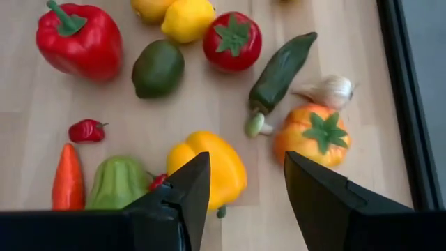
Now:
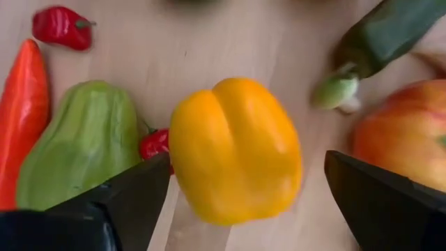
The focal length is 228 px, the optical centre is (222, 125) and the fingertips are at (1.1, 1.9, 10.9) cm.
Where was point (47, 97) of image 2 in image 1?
[81, 176]
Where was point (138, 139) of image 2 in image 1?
[148, 184]
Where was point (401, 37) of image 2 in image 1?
[276, 89]
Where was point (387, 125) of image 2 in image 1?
[282, 135]
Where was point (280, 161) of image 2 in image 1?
[233, 174]
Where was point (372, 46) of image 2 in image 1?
[263, 97]
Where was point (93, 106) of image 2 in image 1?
[118, 169]
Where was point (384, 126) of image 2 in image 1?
[283, 136]
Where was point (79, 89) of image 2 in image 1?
[107, 162]
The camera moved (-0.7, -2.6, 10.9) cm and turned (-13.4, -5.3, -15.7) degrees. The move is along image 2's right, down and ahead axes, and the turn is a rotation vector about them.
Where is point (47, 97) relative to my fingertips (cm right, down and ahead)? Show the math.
Match in image 1: (81, 176)
Lens distortion: small
Without the rotation = (81, 176) rotated by (13.4, 5.3, 15.7) degrees = (108, 86)
Parallax in x = 108 - 47 = 61 px
Pixels from centre = 108 - 222 = -114 px
Depth = (focal length × move right - pixels from centre × move ahead) / parallax = (228 × (-0.7) - (-114) × 10.9) / 61 = (-159.6 - (-1242.6)) / 61 = 1083 / 61 = 17.8 cm
Right of the camera = (x - centre x) × depth / focal length = (47 - 222) × 17.8 / 228 = -13.7 cm
Down from the camera = (y - centre y) × depth / focal length = (97 - 125) × 17.8 / 228 = -2.2 cm
From the fingertips = (right, down, depth) - fingertips = (-13.7, -2.2, 17.8) - (1.1, 1.9, 10.9) = (-14.8, -4.1, 6.9) cm
Between the fingers? no
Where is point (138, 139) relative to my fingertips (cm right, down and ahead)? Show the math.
Match in image 1: (148, 184)
Lens distortion: small
Without the rotation = (148, 184) rotated by (13.4, 5.3, 15.7) degrees = (167, 111)
Parallax in x = 167 - 138 = 29 px
Pixels from centre = 167 - 222 = -55 px
Depth = (focal length × move right - pixels from centre × move ahead) / parallax = (228 × (-0.7) - (-55) × 10.9) / 29 = (-159.6 - (-599.5)) / 29 = 439.9 / 29 = 15.2 cm
Right of the camera = (x - centre x) × depth / focal length = (138 - 222) × 15.2 / 228 = -5.6 cm
Down from the camera = (y - centre y) × depth / focal length = (139 - 125) × 15.2 / 228 = 0.9 cm
From the fingertips = (right, down, depth) - fingertips = (-5.6, 0.9, 15.2) - (1.1, 1.9, 10.9) = (-6.7, -1.0, 4.3) cm
Between the fingers? no
